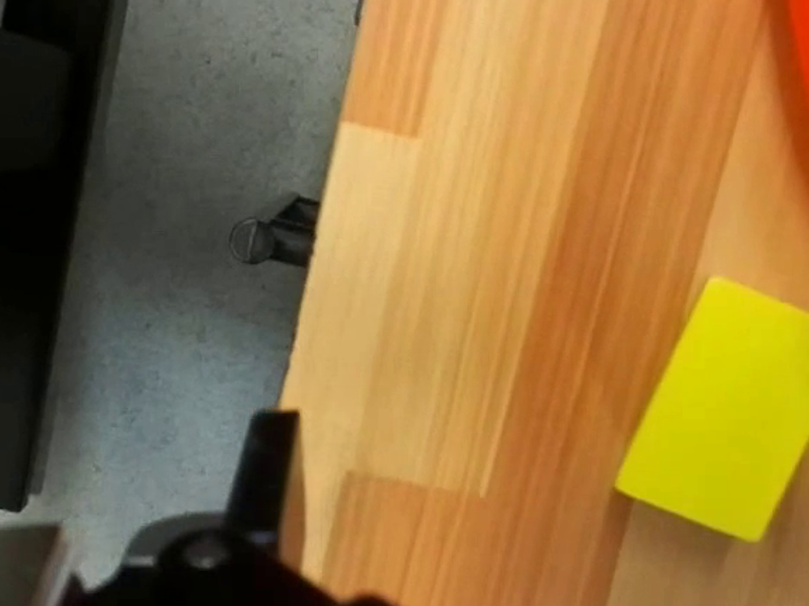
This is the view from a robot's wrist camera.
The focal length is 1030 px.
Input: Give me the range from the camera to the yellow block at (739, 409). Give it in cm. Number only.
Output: 17.5
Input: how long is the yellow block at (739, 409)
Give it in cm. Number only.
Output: 4.1
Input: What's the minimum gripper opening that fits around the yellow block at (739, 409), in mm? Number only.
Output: 28
